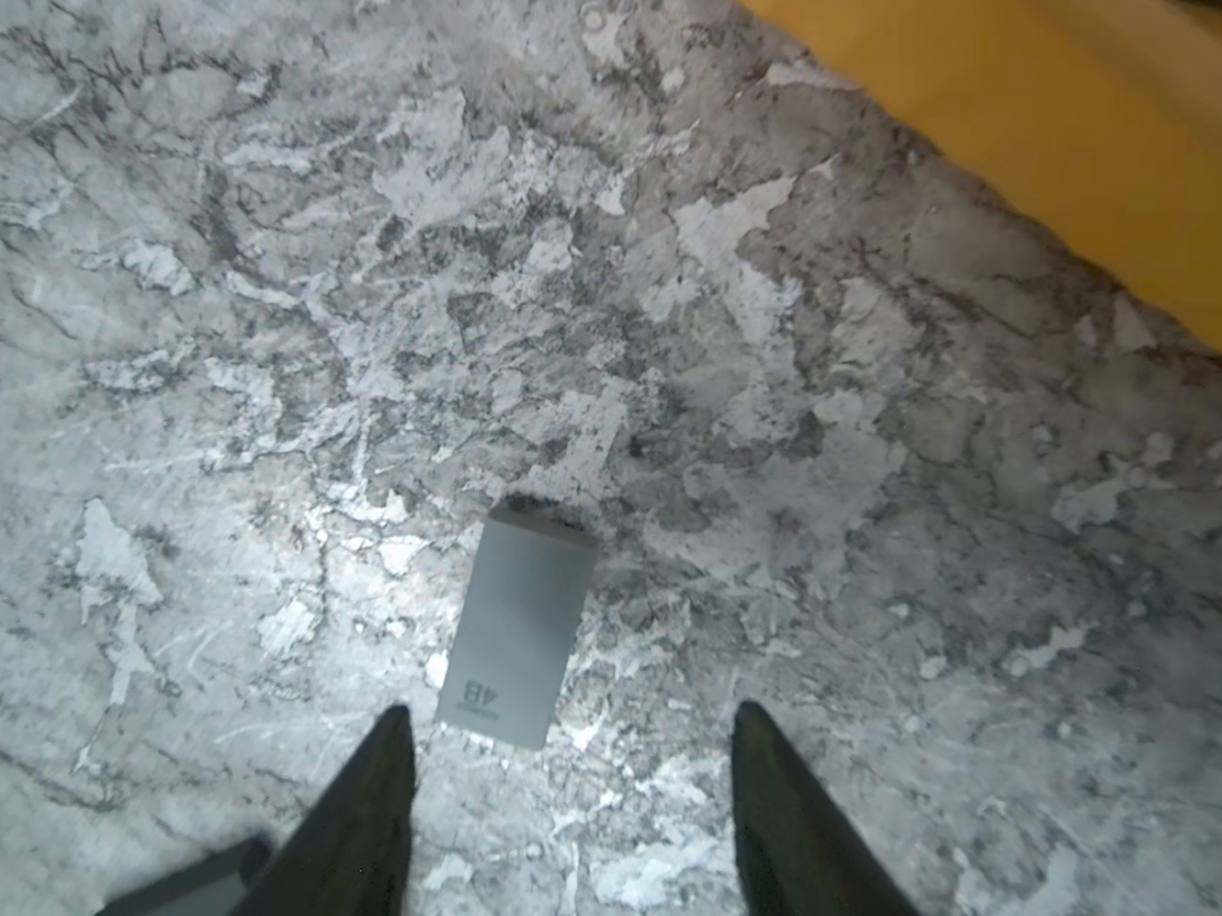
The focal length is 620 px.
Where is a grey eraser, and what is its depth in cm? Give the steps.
Position in the image: (521, 607)
Edges: (461, 613), (572, 644)
Size in pixels = sqrt((572 - 461)**2 + (644 - 613)**2) = 115 px
Physical size ~ 2.5 cm
Distance from the camera = focal length * physical size / size in pixels = 620 * 2.5 / 115 = 13.5 cm
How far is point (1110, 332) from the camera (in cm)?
13.5
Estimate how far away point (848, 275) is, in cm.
13.6
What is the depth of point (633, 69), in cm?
13.4
